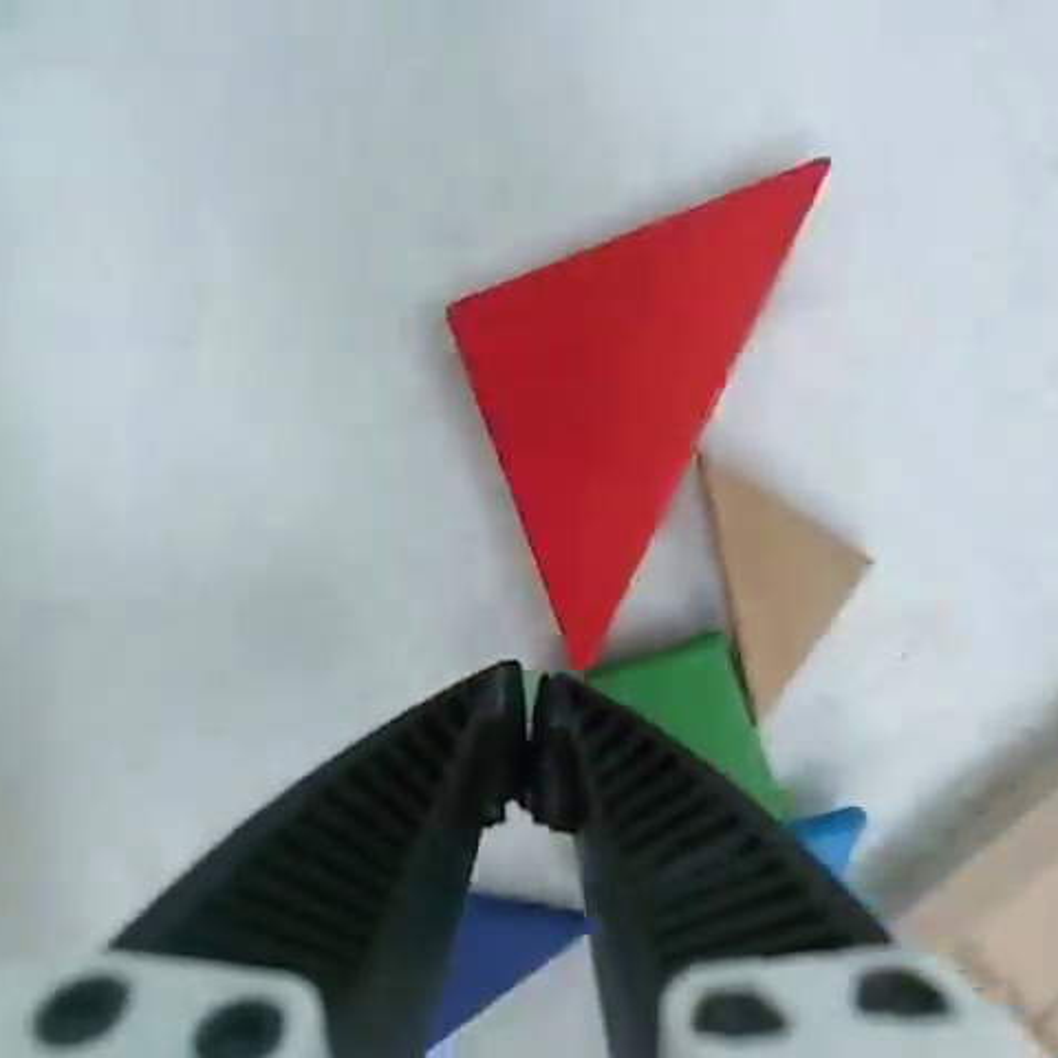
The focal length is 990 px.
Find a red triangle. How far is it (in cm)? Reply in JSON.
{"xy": [616, 386], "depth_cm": 16.8}
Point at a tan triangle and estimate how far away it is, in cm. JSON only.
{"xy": [781, 578], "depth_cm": 17.2}
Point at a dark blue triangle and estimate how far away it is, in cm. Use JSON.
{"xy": [494, 946], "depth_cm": 18.2}
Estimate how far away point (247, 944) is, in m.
0.081
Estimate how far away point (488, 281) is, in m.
0.171
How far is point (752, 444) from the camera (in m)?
0.171
